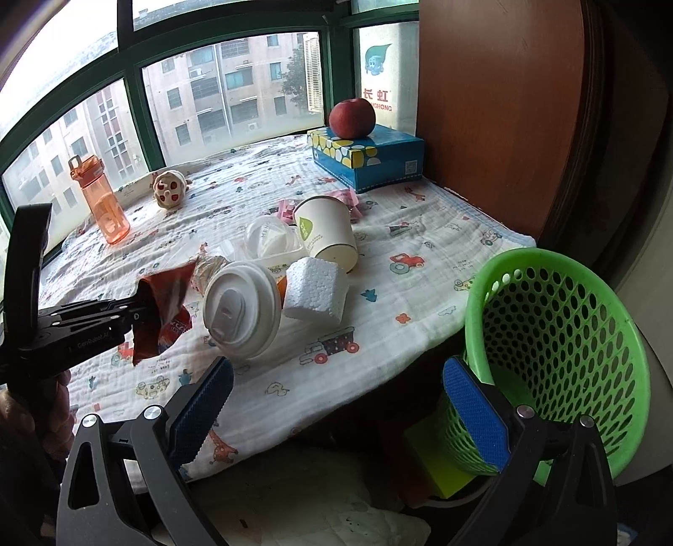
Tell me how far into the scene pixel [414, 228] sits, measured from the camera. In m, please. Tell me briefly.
From the lens, pixel [414, 228] is about 0.353 metres away.

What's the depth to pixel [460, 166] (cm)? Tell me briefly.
In this image, the depth of pixel [460, 166] is roughly 38.3 centimetres.

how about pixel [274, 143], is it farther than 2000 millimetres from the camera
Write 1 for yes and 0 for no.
0

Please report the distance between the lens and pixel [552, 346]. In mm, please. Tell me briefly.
The range from the camera to pixel [552, 346] is 280 millimetres.

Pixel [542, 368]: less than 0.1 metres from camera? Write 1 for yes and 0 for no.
0

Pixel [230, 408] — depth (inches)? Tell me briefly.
Pixel [230, 408] is at a depth of 7.7 inches.

